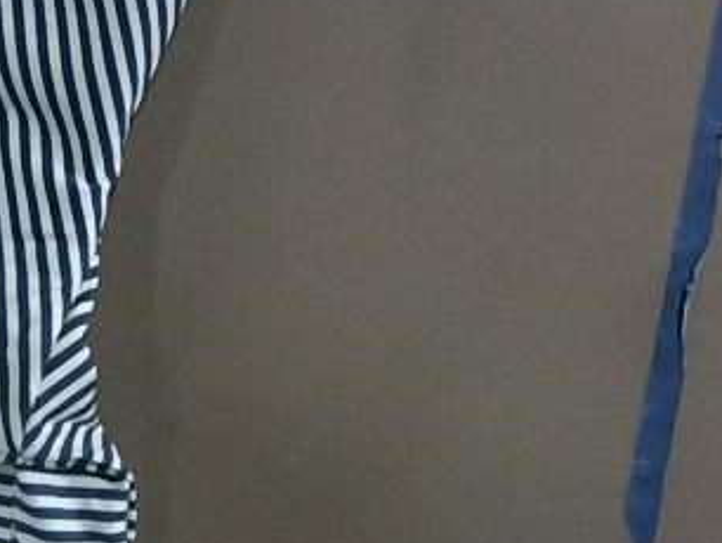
(1) Report the depth value at the point at 222,27.
Solution: 32.0 cm
(2) Distance of the point at 517,492 from the lens?
Solution: 32.4 cm
(3) Checking: how far is the point at 468,55 from my camera right now?
Solution: 32.1 cm
(4) what is distance of the point at 619,499 to the camera
Solution: 32.5 cm
(5) Say how far the point at 399,166 is from the point at 222,27.
Solution: 6.7 cm
(6) How long would a straight line from the point at 619,499 to the point at 340,220 be?
Solution: 11.5 cm
